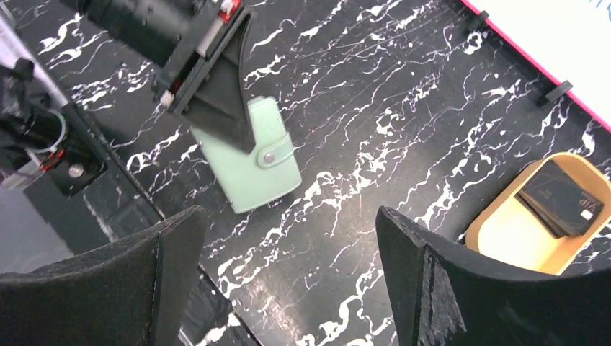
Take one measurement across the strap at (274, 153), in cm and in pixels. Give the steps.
Actual size ~ 4.0 cm
Opposite edges: (258, 164), (292, 143)
Apparent size = sqrt((292 - 258)**2 + (164 - 143)**2) = 40 px
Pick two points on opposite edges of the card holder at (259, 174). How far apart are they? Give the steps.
Actual size ~ 8.1 cm
Opposite edges: (213, 172), (290, 137)
Apparent size = sqrt((290 - 213)**2 + (172 - 137)**2) = 85 px
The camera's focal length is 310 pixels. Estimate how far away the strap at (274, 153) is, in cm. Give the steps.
Distance = focal length * actual size / apparent size = 310 * 4.0 / 40 = 31.0 cm
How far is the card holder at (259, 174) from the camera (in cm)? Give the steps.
Distance = focal length * actual size / apparent size = 310 * 8.1 / 85 = 29.5 cm
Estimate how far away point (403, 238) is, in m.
0.108
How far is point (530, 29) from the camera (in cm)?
43.4
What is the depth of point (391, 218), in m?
0.124
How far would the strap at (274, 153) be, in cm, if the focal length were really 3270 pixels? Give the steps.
Distance = focal length * actual size / apparent size = 3270 * 4.0 / 40 = 327.0 cm
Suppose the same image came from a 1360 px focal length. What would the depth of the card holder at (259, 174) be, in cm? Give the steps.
Distance = focal length * actual size / apparent size = 1360 * 8.1 / 85 = 129.6 cm
